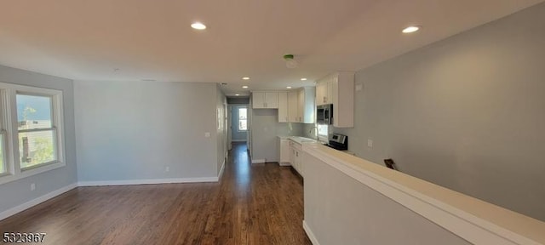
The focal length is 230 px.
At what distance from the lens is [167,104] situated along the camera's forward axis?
5184mm

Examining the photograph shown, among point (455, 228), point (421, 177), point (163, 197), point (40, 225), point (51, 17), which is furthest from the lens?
point (163, 197)

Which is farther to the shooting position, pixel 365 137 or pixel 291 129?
pixel 291 129

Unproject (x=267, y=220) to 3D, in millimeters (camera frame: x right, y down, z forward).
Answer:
(-68, 1425, 3363)

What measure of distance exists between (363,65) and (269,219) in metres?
2.74

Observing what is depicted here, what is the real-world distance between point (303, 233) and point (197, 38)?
262 cm

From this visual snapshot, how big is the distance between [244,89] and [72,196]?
4516 mm

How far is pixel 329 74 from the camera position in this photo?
432 cm

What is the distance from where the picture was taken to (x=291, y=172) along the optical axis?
6.25m

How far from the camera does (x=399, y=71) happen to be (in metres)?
3.00

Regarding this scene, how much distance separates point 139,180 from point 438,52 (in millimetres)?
5849

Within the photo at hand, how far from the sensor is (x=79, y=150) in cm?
498

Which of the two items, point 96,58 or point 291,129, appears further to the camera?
point 291,129

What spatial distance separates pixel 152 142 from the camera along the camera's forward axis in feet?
17.0

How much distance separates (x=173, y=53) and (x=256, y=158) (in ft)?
16.5

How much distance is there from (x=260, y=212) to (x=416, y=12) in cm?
322

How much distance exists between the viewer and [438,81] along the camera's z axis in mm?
2426

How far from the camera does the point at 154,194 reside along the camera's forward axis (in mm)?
4527

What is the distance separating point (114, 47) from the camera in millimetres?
2605

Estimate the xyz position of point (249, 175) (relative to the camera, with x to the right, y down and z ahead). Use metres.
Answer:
(-0.59, 1.35, 5.89)

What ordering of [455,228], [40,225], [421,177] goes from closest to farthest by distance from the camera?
[455,228] < [421,177] < [40,225]

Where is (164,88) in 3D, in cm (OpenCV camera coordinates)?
(-240, -75, 516)

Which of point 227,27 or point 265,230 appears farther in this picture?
point 265,230
